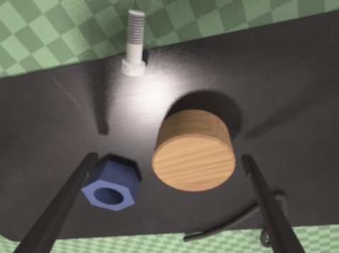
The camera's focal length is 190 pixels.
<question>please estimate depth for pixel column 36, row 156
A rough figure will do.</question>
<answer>Looks like 17 centimeters.</answer>
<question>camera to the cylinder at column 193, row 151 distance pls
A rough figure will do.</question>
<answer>Roughly 11 centimeters.</answer>
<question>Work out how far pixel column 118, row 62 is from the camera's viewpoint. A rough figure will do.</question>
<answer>I'd say 11 centimeters.</answer>
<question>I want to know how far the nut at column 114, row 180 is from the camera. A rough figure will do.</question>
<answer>15 centimeters or so.</answer>
